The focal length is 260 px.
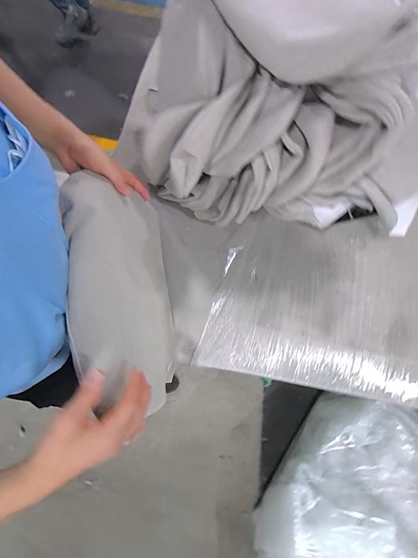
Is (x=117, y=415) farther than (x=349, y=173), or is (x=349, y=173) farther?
(x=349, y=173)

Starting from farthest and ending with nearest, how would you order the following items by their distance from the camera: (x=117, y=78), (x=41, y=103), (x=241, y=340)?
1. (x=117, y=78)
2. (x=241, y=340)
3. (x=41, y=103)

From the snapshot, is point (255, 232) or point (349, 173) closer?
point (349, 173)

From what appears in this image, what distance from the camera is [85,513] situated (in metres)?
1.156

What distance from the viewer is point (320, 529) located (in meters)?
0.840

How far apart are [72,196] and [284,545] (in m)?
1.201

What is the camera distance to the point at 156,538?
42.02 inches

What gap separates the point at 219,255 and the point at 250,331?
0.197 meters

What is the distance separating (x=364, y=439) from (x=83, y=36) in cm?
294.6

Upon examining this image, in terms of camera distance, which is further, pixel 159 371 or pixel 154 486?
pixel 154 486

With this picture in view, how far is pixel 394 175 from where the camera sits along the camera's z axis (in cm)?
45.9

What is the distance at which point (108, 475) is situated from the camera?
111.7 cm

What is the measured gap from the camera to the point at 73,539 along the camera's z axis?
109.7cm

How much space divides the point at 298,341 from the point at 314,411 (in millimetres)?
671

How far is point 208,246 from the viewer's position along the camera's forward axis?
649mm

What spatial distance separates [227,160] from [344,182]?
19.6 centimetres

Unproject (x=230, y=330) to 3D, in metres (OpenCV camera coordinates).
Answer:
(0.047, 0.118, 0.589)

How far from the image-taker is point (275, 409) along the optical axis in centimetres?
120.2

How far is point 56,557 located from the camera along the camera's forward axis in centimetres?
110.3

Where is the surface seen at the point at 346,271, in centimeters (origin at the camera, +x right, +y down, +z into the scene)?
(33.1, -1.8, 64.2)

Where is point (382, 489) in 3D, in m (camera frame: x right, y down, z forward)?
(0.608, 0.738, 0.933)

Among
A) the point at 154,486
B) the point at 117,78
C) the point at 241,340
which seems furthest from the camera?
the point at 117,78

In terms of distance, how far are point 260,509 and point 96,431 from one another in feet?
3.563
